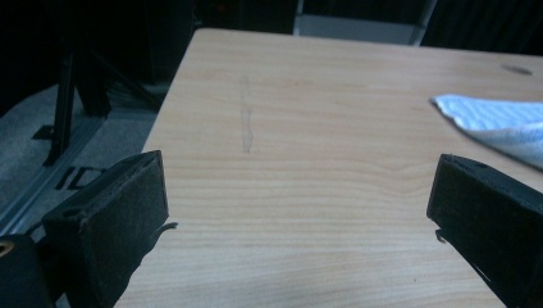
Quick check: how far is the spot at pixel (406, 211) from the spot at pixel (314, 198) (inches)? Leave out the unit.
2.5
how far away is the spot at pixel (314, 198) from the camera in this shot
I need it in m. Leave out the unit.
0.192
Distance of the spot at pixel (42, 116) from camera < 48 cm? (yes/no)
no
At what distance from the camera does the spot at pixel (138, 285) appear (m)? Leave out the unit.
0.138
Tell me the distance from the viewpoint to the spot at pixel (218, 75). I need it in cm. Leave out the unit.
32.7
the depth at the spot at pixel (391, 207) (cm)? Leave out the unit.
19.1
